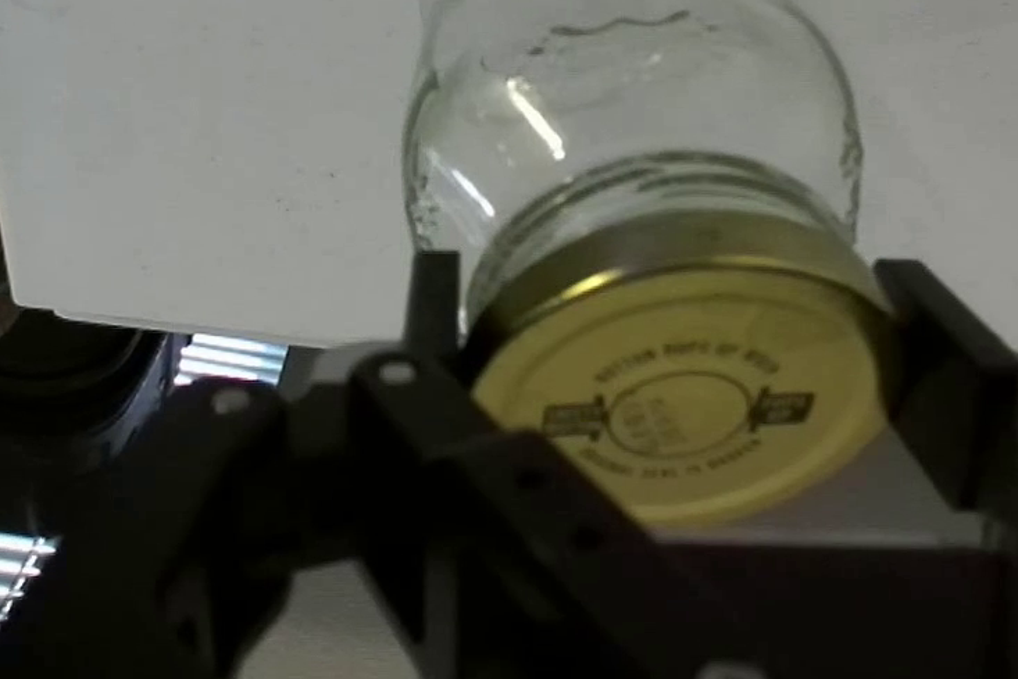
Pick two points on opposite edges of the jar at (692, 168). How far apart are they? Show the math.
Physical span: about 8.0 cm
Edge pixels: (408, 208), (860, 145)
Span in pixels = sqrt((860 - 408)^2 + (208 - 145)^2) = 456 px
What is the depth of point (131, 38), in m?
0.331
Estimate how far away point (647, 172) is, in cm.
14.9
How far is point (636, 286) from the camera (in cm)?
13.3
